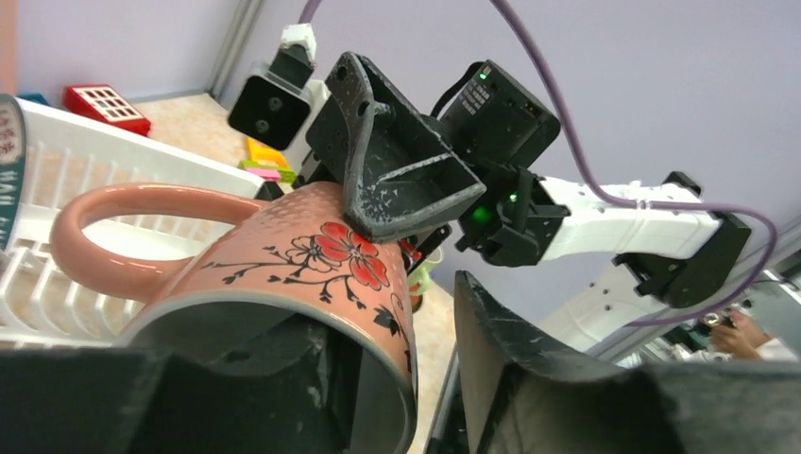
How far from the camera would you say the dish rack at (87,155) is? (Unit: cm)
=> 42.1 centimeters.
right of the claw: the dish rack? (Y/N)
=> N.
